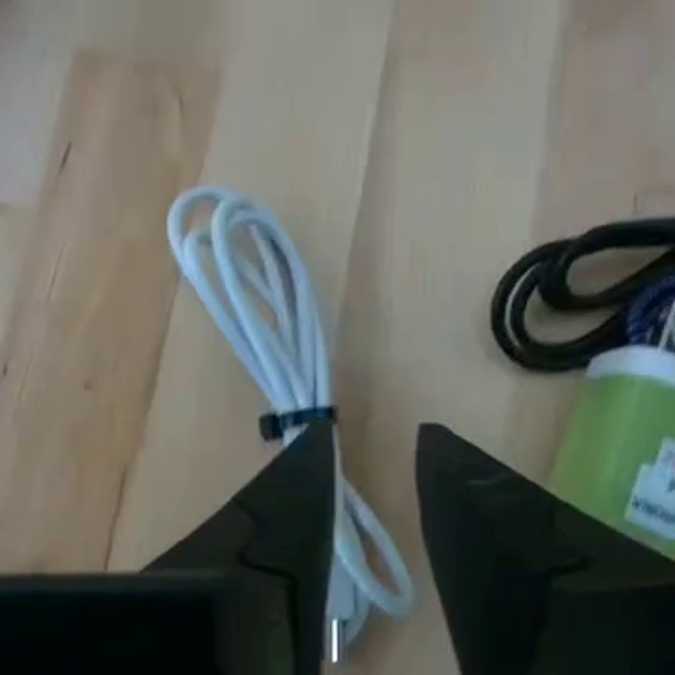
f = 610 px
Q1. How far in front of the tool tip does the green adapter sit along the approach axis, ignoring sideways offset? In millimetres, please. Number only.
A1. 8

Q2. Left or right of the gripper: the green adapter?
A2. right

